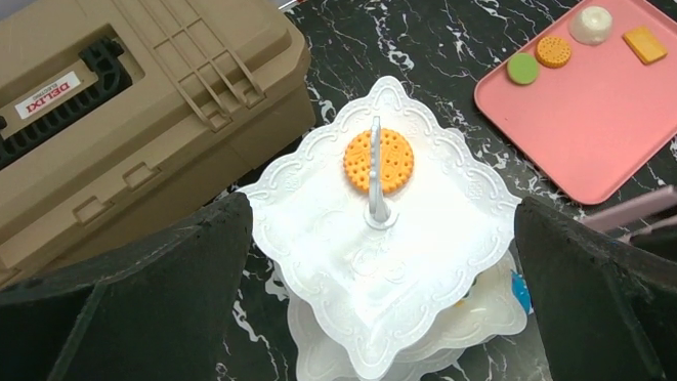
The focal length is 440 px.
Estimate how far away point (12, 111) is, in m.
0.40
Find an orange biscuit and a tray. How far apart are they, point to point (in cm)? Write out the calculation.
Orange biscuit: at (551, 48), depth ≈ 61.9 cm
Tray: at (605, 108), depth ≈ 59.1 cm
Difference in the image plane ≈ 10.6 cm
Depth difference = 61.9 - 59.1 = 2.8 cm
Total distance = √(difference in the image plane² + depth difference²) = √(10.6² + 2.8²) = 11.0 cm
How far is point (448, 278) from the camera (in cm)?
27.1
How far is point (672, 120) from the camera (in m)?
0.58
